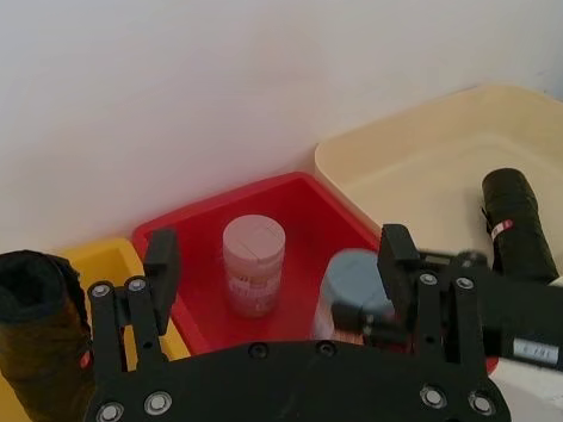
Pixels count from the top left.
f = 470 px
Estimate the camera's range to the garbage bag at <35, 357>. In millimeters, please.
238 mm
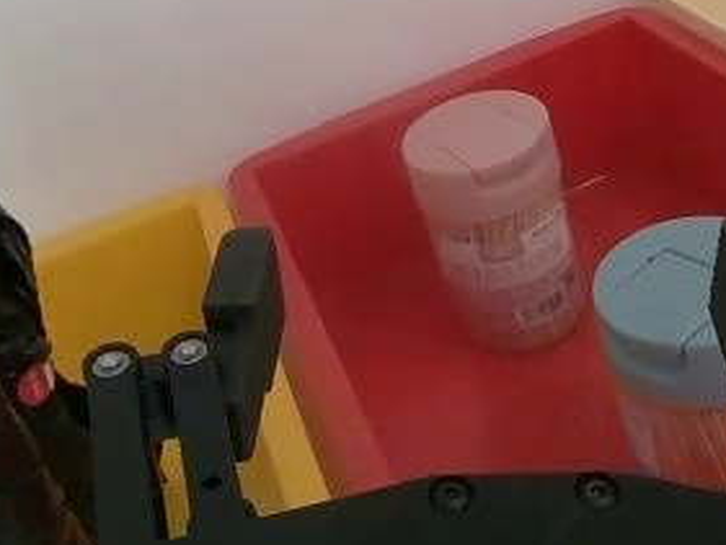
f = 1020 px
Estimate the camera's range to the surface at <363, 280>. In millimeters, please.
414 mm
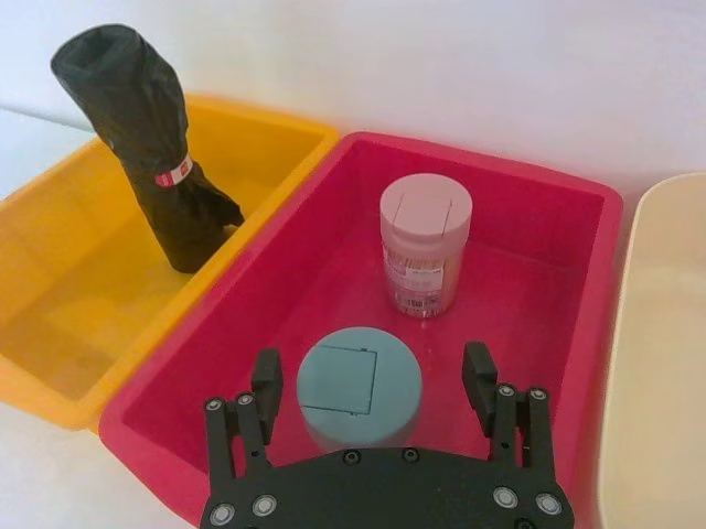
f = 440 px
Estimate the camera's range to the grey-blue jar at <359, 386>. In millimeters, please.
166 mm
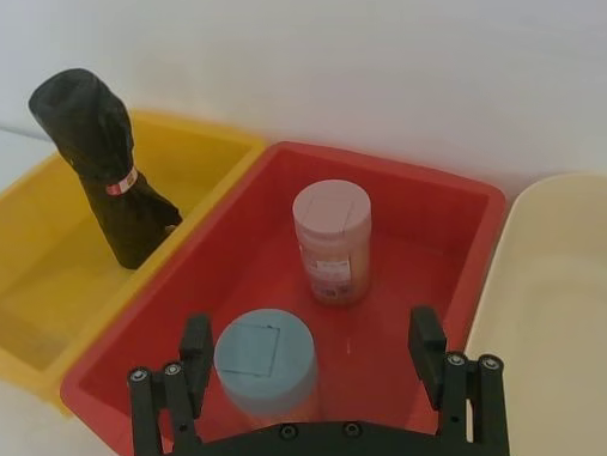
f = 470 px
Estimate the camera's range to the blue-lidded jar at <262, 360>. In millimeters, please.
226 mm
